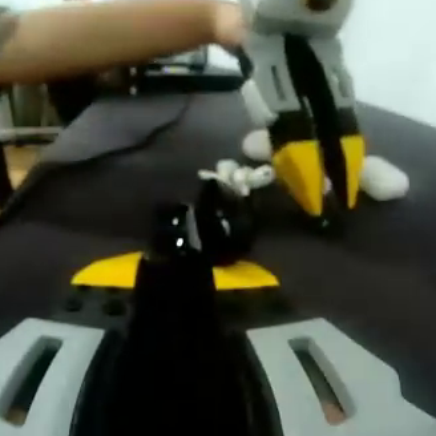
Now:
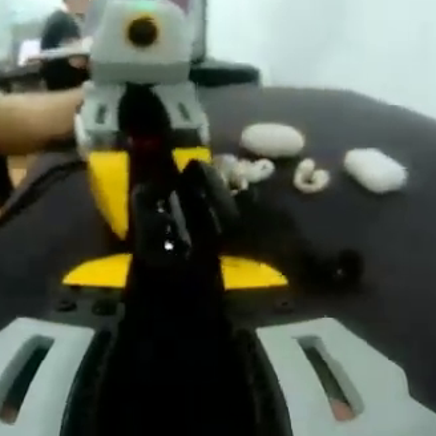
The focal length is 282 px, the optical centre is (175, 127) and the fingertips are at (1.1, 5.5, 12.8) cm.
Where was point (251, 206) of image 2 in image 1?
[252, 211]
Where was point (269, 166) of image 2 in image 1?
[271, 173]
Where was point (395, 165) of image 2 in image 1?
[398, 173]
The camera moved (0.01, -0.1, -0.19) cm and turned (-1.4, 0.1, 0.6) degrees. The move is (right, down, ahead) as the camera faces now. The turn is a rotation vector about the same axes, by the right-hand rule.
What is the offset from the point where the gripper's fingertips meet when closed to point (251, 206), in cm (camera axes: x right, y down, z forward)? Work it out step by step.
Match in image 1: (252, 211)
Lens distortion: small
Without the rotation = (252, 211) rotated by (1.4, -0.1, -0.6) degrees = (252, 203)
Disparity in y = 203 - 206 = -3 px, too small to triangulate
Depth by eye: about 18.4 cm
Right of the camera: about 5.3 cm
Down from the camera: about 5.5 cm
Offset = (right, down, depth) - fingertips = (5.3, 5.5, 18.4) - (1.1, 5.5, 12.8) = (4.2, 0.0, 5.6) cm
Between the fingers? no
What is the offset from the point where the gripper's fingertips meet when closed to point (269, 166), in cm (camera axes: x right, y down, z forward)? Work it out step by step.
Match in image 1: (271, 173)
Lens distortion: small
Without the rotation = (271, 173) rotated by (1.4, -0.1, -0.6) degrees = (271, 165)
Disparity in x = 271 - 269 = 2 px, too small to triangulate
Depth by eye: about 21.9 cm
Right of the camera: about 7.6 cm
Down from the camera: about 3.2 cm
Offset = (right, down, depth) - fingertips = (7.6, 3.2, 21.9) - (1.1, 5.5, 12.8) = (6.5, -2.3, 9.1) cm
Between the fingers? no
